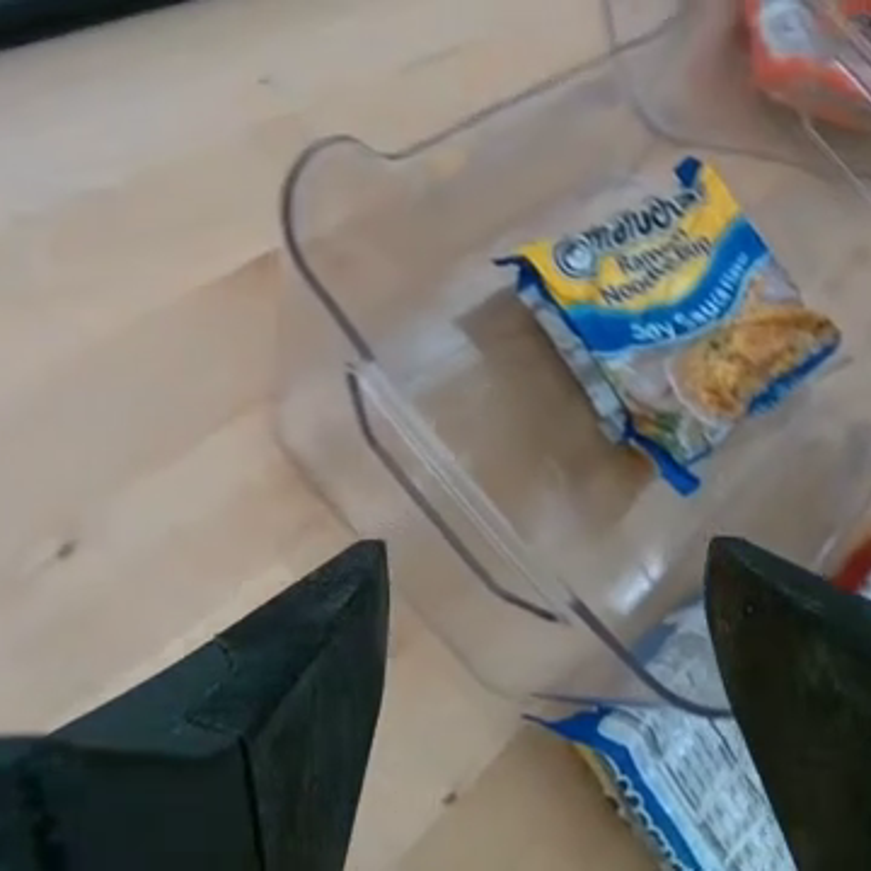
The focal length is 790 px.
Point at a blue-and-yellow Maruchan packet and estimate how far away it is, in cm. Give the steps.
Location: (659, 291)
Edge pixels: (600, 224), (749, 414)
Apparent size = sqrt((749 - 600)**2 + (414 - 224)**2) = 241 px
Actual size ~ 9.5 cm
Depth = focal length * actual size / apparent size = 790 * 9.5 / 241 = 31.1 cm
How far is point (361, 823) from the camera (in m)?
0.230
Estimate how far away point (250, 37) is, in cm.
31.7
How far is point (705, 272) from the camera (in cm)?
32.3
